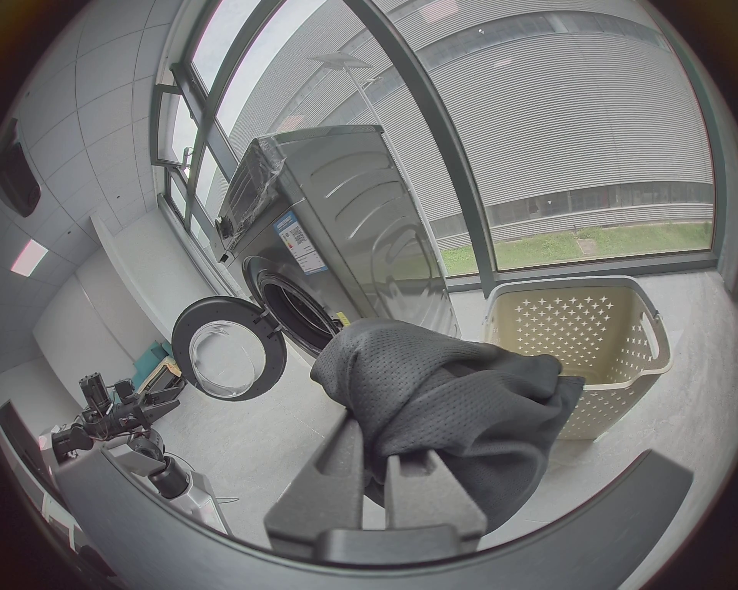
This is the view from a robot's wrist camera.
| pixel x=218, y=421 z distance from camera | 105.3 cm |
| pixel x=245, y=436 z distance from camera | 85.7 cm |
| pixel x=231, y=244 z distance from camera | 45.7 cm |
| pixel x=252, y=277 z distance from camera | 56.7 cm |
